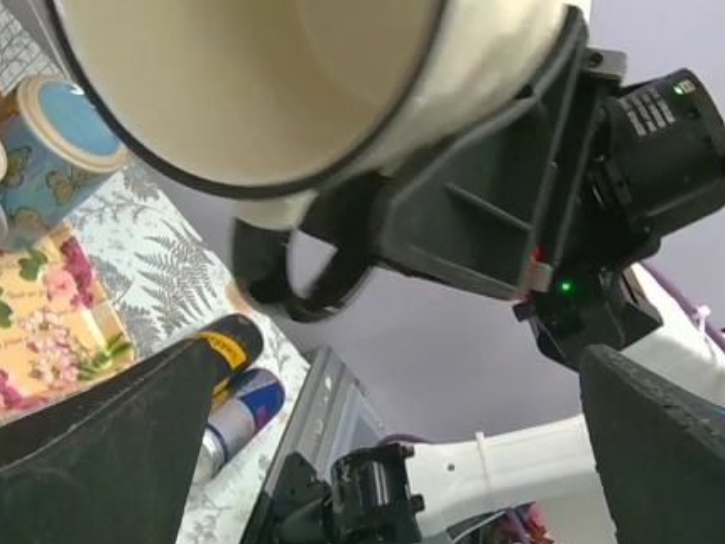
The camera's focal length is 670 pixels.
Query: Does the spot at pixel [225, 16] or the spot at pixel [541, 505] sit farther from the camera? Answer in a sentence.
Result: The more distant is the spot at pixel [541, 505].
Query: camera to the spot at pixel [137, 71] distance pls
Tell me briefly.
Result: 13.7cm or so.
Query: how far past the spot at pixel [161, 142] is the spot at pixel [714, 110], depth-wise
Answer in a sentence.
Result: It's 14.0cm farther away.
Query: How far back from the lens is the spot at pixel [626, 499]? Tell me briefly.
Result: Somewhere near 11.4cm.
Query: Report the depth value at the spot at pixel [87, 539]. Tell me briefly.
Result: Approximately 9.3cm.
